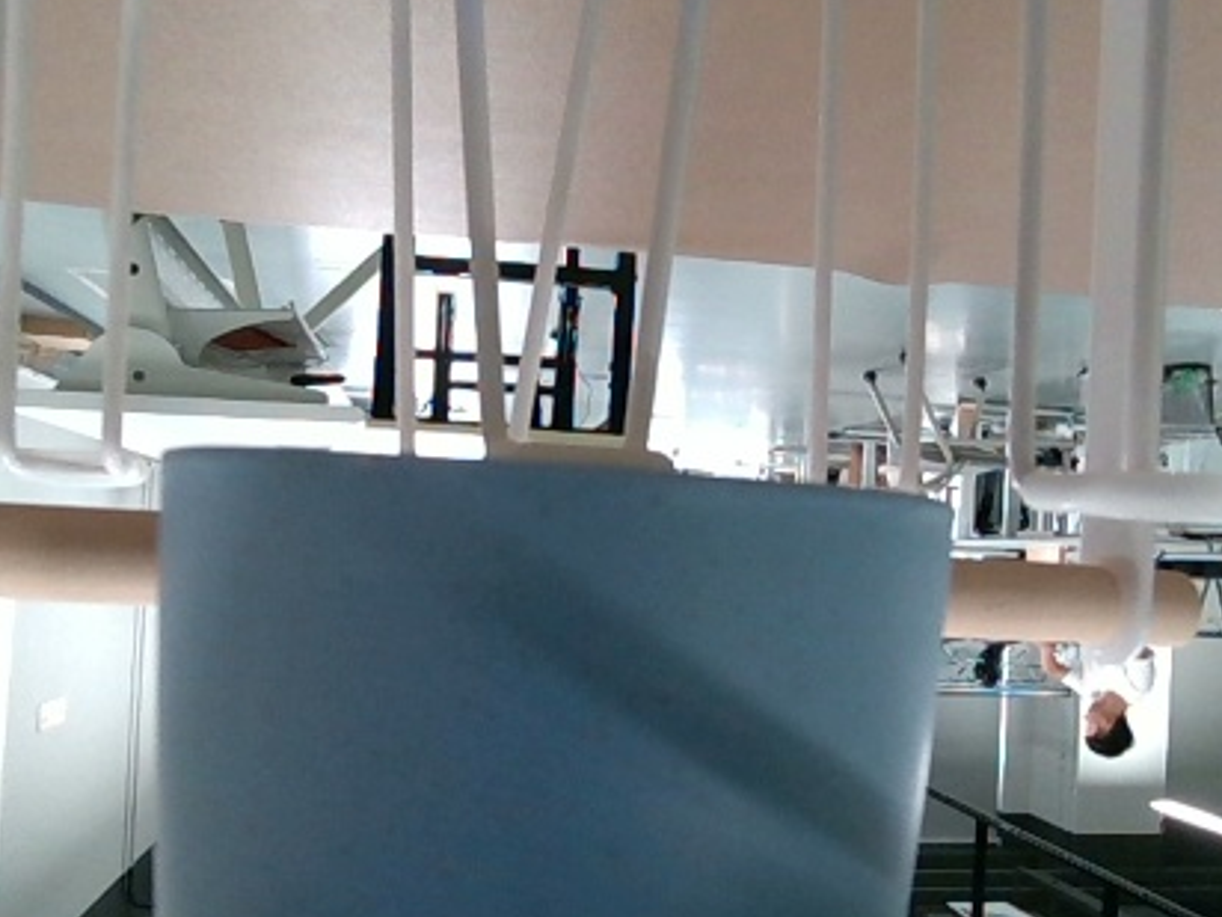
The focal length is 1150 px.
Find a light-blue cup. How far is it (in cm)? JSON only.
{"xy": [544, 758], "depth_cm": 8.6}
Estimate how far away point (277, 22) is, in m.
0.362
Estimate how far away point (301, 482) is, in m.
0.087
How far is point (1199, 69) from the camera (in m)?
0.359
